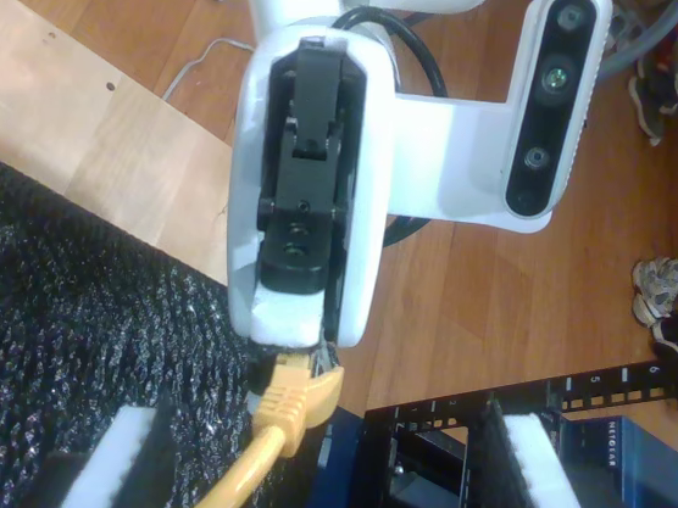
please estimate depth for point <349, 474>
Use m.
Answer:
0.688
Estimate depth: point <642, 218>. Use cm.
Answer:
322.0
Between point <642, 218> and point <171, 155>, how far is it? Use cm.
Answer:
290.8
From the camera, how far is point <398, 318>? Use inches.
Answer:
79.1
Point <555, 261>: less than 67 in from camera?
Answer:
no
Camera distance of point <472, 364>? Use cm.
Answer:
218.6
